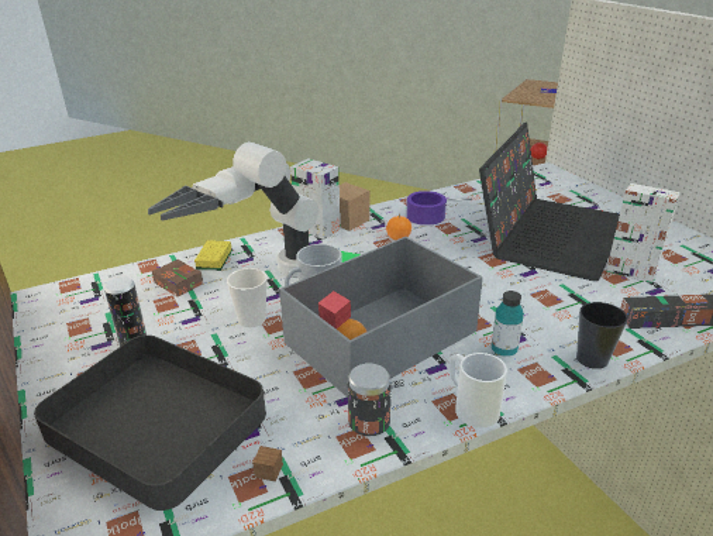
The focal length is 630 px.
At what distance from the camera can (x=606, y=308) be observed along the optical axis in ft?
3.586

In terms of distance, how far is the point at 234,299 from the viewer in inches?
46.00

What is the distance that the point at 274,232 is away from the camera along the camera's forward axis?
1.541 m

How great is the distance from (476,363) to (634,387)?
1018 mm

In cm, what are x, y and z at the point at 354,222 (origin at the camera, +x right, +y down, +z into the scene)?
(-0.6, -11.1, 154.0)

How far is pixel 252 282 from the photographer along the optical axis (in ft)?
3.991

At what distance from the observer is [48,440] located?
0.932 m

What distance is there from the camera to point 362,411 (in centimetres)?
92.4

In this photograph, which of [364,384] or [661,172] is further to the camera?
[661,172]

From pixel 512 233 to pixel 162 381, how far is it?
0.864 meters

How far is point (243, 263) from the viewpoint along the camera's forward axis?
4.636ft

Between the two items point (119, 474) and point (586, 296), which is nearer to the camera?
point (119, 474)

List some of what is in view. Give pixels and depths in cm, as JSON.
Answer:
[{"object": "cup", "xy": [251, 298], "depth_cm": 115.8}, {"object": "box", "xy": [321, 191], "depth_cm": 143.8}, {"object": "laptop", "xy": [540, 220], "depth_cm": 154.2}]

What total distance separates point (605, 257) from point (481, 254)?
0.260 m

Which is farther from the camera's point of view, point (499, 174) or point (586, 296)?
point (499, 174)

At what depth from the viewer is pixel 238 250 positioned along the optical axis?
4.803 ft

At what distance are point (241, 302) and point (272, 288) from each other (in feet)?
0.536

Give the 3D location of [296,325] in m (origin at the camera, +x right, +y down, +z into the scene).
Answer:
(-0.105, 0.100, 1.091)
